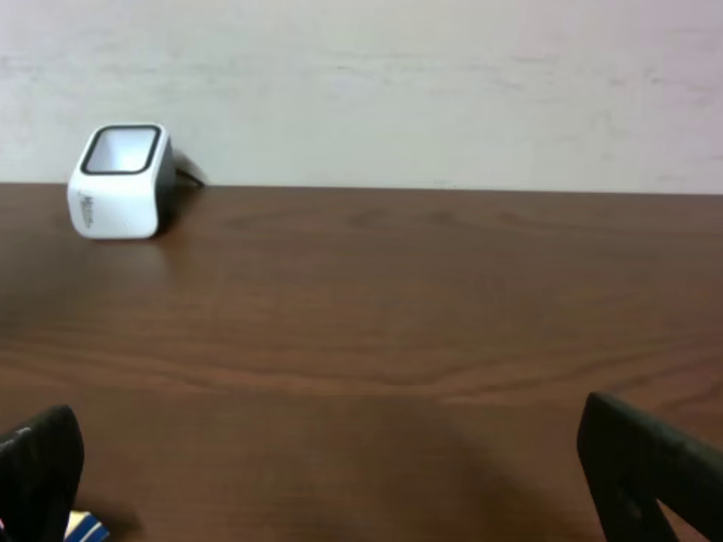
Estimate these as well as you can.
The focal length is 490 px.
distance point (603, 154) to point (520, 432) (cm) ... 40.8
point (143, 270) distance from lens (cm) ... 43.5
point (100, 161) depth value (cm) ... 47.8
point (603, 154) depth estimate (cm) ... 58.3
